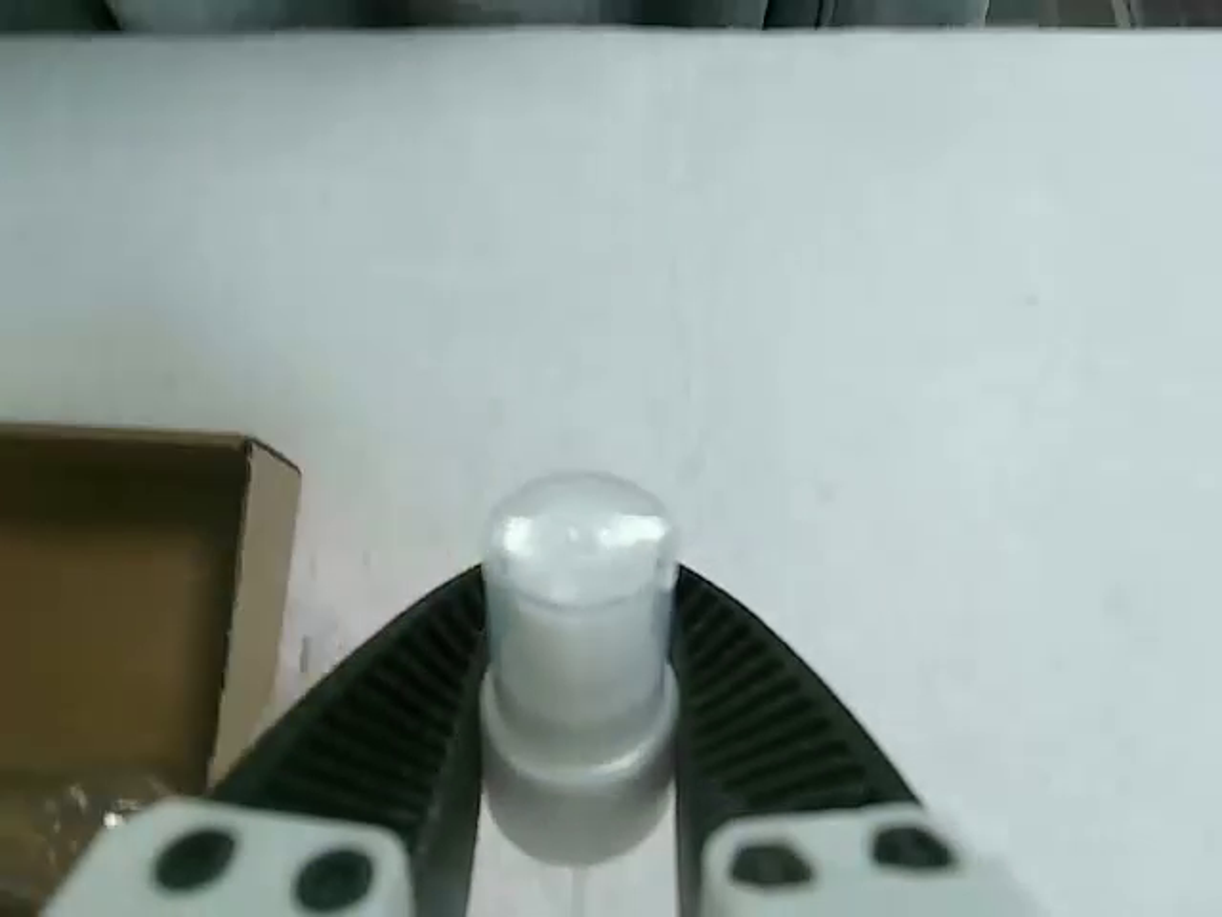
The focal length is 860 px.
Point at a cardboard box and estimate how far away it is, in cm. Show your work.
Location: (146, 543)
Opposite edges: (137, 772), (150, 433)
Apparent span = √((150 - 137)² + (772 - 433)²) = 339 px
Real span ≈ 11.2 cm
Depth = focal length · real span / apparent span = 860 · 11.2 / 339 = 28.4 cm
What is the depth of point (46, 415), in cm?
30.5
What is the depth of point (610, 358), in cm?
31.4
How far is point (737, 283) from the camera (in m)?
0.322
